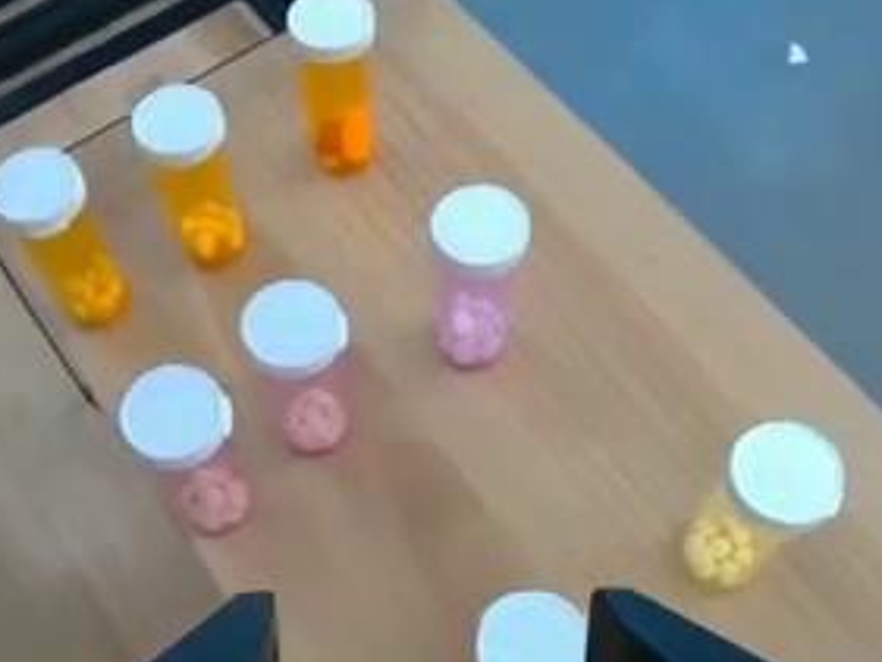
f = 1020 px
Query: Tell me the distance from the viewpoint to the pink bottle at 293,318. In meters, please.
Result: 0.265 meters
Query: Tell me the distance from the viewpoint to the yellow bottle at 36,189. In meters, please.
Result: 0.290 meters
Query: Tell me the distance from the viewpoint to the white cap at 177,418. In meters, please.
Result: 0.256 meters
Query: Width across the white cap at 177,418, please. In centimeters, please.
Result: 2.8 centimeters
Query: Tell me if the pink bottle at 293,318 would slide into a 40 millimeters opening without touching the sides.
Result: Yes
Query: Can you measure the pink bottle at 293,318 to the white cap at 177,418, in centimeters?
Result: 4.0 centimeters
